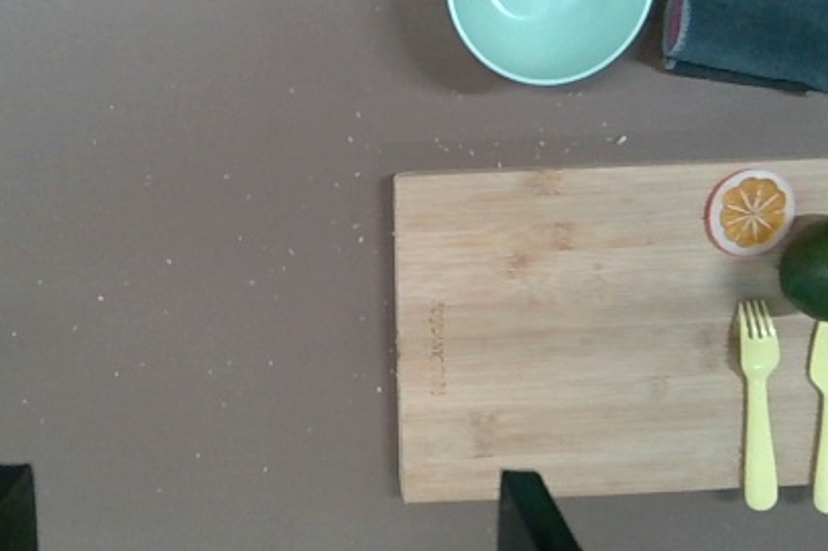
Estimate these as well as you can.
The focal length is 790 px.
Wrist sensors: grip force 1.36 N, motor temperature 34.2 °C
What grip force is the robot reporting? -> The reported grip force is 1.36 N.
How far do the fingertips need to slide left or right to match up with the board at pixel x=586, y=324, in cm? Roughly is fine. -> right by 19 cm
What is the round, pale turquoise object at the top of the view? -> It is a bowl.
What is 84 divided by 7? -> 84 divided by 7 is 12.
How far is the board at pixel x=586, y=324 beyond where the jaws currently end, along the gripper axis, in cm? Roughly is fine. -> 36 cm
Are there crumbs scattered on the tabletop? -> Yes, there are.
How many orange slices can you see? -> There is one orange slice.
